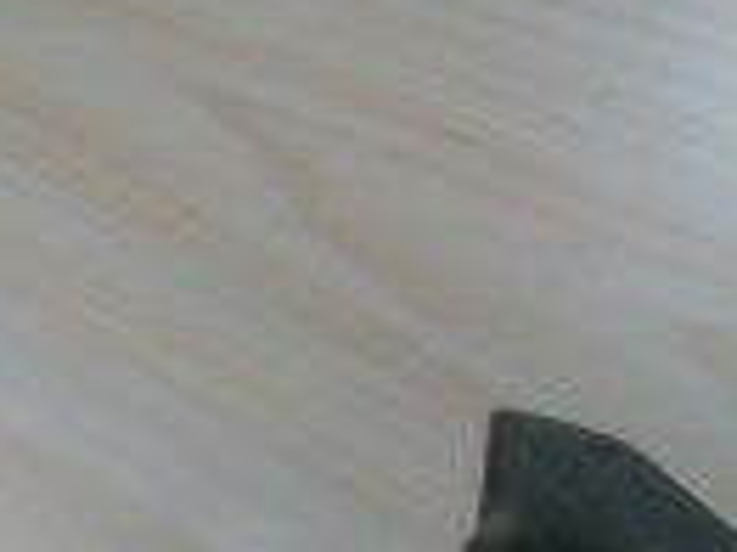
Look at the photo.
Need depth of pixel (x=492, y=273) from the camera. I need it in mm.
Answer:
185 mm.
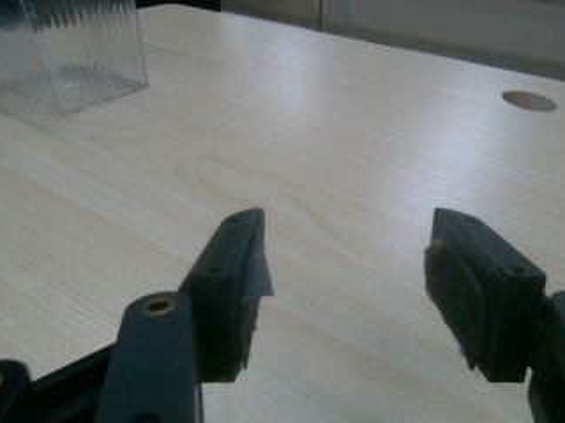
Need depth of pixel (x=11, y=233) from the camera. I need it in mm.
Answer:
202 mm.
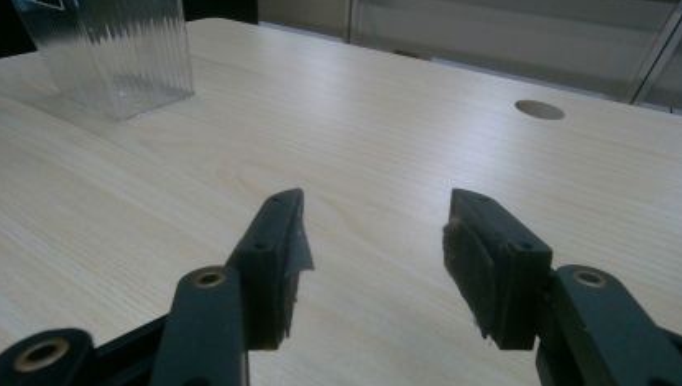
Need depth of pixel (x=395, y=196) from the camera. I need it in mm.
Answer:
240 mm.
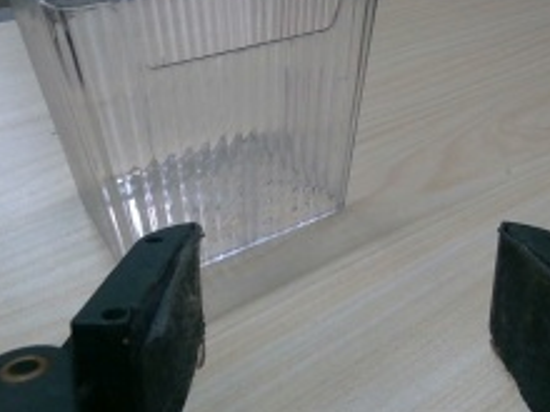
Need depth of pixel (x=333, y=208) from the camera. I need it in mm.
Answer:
234 mm.
